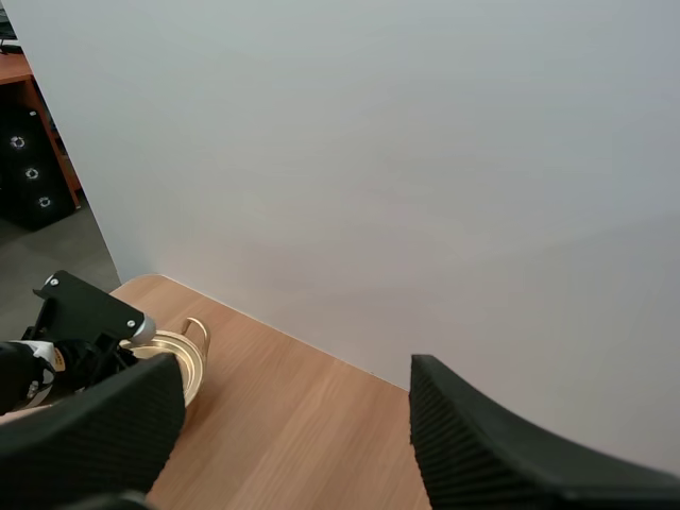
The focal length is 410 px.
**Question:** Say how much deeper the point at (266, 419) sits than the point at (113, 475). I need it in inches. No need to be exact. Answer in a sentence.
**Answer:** Along the optical axis, the point at (266, 419) lies beyond the point at (113, 475) by 19 inches.

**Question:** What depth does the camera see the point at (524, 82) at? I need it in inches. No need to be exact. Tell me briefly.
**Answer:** The point at (524, 82) sits 13 inches from the camera.

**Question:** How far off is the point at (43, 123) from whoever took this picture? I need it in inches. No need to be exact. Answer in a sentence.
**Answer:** The point at (43, 123) appears at a camera distance of 79 inches.

